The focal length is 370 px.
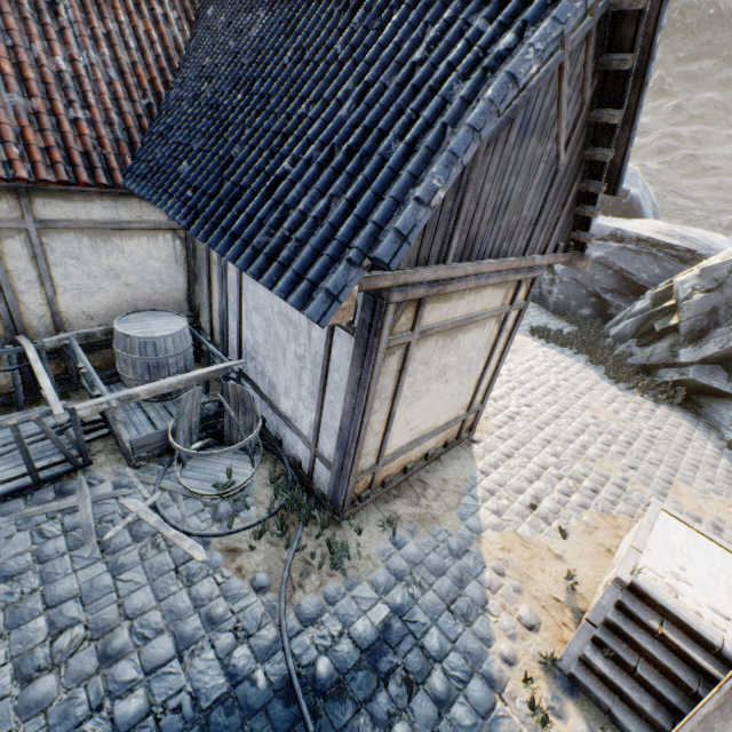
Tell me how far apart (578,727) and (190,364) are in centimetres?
608

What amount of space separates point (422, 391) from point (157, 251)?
4.43 metres

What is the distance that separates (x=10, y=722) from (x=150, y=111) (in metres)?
6.68

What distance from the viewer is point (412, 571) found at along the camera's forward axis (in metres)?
4.11

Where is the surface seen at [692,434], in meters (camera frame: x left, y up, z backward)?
(-6.89, -1.44, -7.72)

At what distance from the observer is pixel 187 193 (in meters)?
3.69

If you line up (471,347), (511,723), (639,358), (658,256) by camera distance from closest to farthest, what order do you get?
(511,723) → (471,347) → (639,358) → (658,256)

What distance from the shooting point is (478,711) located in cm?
315

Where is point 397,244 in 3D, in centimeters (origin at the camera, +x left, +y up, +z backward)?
(-18, 71, -214)

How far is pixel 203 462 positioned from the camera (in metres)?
4.86

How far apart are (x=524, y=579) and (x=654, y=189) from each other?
48.2 meters

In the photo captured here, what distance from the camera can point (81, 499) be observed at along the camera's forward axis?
4.11 metres

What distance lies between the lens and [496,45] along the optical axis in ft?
7.93

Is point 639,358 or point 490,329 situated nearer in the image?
point 490,329

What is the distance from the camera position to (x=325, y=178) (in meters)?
2.70

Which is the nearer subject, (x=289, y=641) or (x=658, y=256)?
(x=289, y=641)

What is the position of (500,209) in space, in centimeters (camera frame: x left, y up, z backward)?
(-132, 153, -360)

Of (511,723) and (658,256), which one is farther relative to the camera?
(658,256)

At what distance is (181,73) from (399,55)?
4423 mm

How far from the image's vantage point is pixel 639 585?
11.9 ft

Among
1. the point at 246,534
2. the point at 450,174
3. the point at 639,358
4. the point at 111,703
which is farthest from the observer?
the point at 639,358

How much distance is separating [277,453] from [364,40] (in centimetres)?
472

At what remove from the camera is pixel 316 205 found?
270 cm
